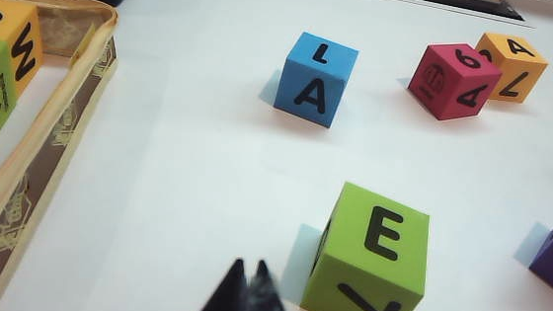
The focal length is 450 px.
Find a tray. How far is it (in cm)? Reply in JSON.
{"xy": [77, 72], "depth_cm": 27.8}
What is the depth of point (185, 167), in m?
0.300
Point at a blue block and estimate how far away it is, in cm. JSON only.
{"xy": [315, 79], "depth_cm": 34.6}
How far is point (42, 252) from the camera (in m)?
0.234
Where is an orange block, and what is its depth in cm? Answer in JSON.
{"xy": [512, 66], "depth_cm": 44.4}
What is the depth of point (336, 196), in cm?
31.1
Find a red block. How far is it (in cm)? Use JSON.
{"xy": [454, 82], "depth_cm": 39.4}
